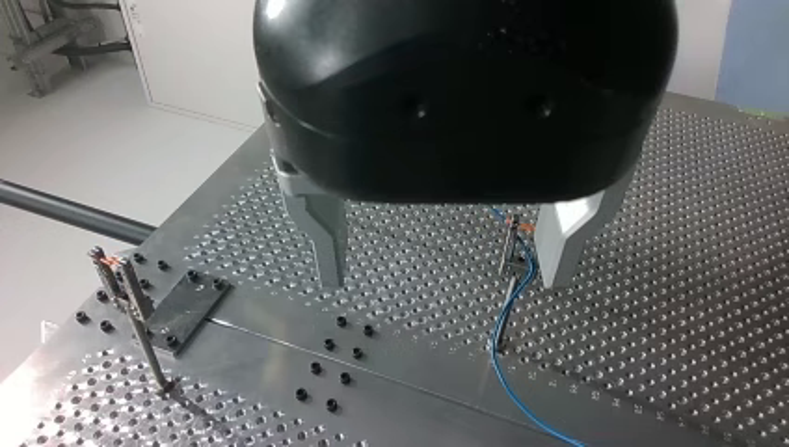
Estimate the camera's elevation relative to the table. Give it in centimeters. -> 46.5
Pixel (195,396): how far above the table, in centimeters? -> 0.0
